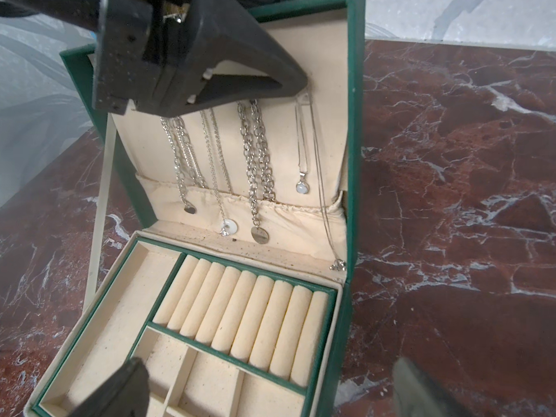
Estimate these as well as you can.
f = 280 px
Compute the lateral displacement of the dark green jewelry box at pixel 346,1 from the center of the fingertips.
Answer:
Should be 3.4 cm right.
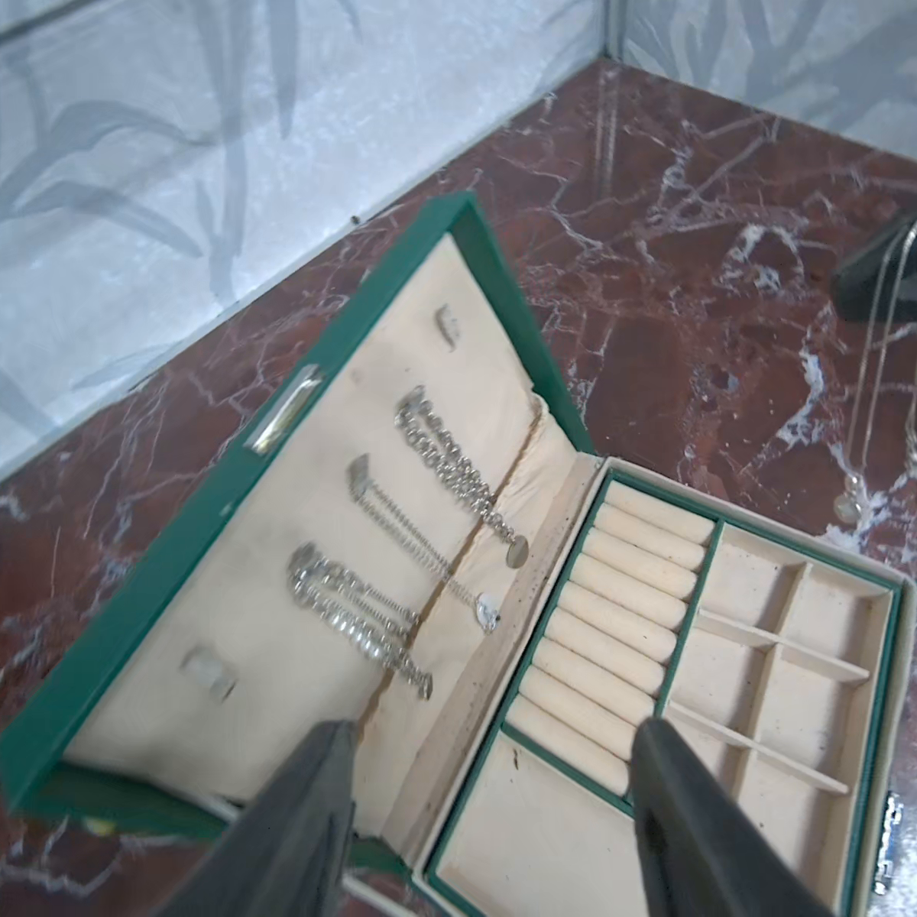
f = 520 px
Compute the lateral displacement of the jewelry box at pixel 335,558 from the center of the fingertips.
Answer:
Should be 6.1 cm left.
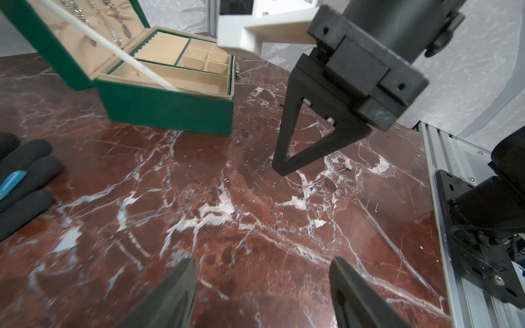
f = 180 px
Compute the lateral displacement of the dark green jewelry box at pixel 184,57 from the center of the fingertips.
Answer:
Should be 13.4 cm left.
